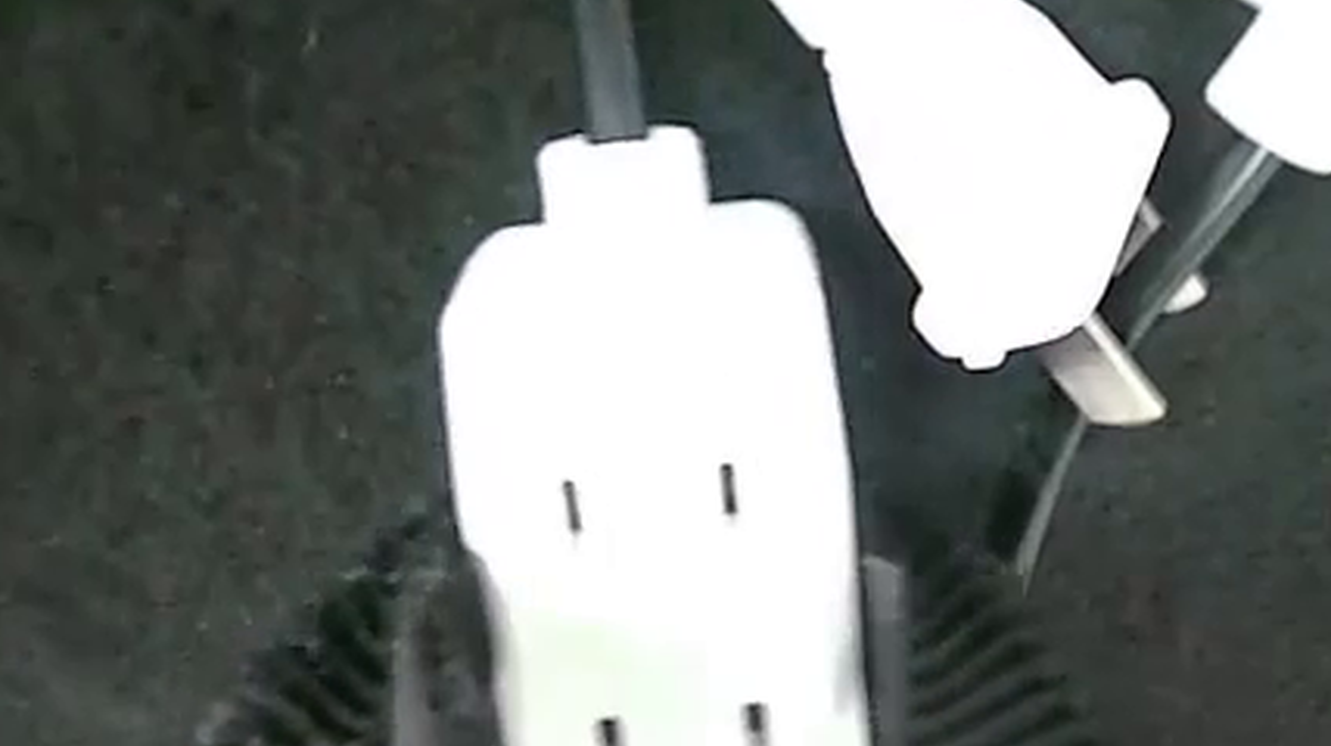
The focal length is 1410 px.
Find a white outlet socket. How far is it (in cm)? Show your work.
Position in the image: (648, 533)
Edges: (455, 498), (848, 459)
Apparent size = sqrt((848 - 455)^2 + (498 - 459)^2) = 395 px
Real size: about 2.9 cm
Depth = focal length * real size / apparent size = 1410 * 2.9 / 395 = 10.4 cm
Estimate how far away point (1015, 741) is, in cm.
9.6
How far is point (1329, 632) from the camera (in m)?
0.138
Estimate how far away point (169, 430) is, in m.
0.124
